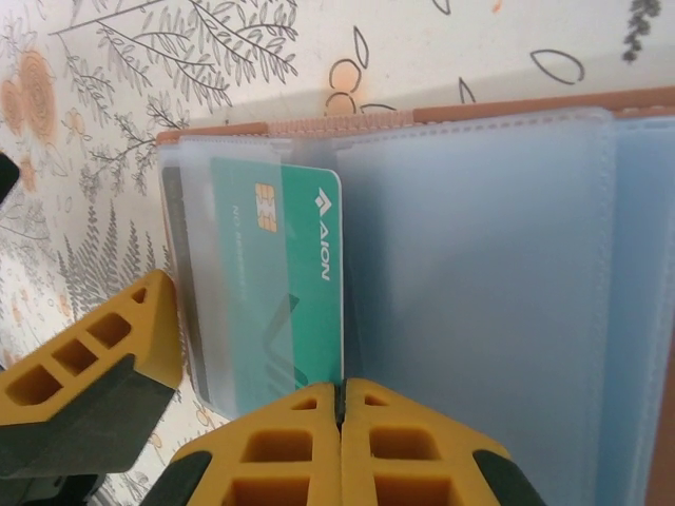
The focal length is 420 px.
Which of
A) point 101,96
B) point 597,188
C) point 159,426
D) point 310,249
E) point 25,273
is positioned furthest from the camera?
point 25,273

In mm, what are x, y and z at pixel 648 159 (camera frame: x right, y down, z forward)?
(49, -15, 65)

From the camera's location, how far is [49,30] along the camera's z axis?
0.189 metres

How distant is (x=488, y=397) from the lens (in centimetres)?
8.9

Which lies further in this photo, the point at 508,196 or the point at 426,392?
the point at 426,392

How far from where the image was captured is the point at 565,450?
0.079m

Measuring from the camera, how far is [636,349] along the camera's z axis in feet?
0.232

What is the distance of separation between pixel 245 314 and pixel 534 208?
8.1 cm

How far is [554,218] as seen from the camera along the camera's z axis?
7.3 centimetres

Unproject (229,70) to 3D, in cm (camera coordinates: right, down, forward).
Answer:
(-3.2, -5.4, 12.3)

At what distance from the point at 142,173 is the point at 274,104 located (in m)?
0.080

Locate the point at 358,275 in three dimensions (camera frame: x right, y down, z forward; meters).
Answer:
(0.005, 0.006, 0.103)

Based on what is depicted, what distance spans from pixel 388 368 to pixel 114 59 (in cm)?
15.5

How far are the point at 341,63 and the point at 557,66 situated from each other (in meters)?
0.048

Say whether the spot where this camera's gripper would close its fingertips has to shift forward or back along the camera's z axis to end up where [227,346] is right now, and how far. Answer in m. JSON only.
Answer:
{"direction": "forward", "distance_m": 0.038}

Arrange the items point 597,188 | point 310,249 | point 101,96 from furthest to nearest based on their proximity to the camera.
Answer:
point 101,96, point 310,249, point 597,188

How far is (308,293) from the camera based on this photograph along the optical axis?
0.099 metres

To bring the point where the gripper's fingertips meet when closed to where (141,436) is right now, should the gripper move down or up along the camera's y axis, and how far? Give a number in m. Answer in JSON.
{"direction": "down", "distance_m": 0.029}

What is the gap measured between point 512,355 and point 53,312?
295mm

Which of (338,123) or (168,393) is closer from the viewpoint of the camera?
(338,123)

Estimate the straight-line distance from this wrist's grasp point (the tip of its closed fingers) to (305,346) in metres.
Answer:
0.017

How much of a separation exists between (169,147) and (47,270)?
0.194 meters

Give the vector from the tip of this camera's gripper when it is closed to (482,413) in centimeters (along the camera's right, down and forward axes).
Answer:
(3.1, 0.1, -0.3)

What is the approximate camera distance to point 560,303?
2.98 inches

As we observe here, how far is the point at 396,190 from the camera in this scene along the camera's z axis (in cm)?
9.1

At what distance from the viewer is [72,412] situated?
107mm

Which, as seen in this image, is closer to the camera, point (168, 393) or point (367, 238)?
point (367, 238)
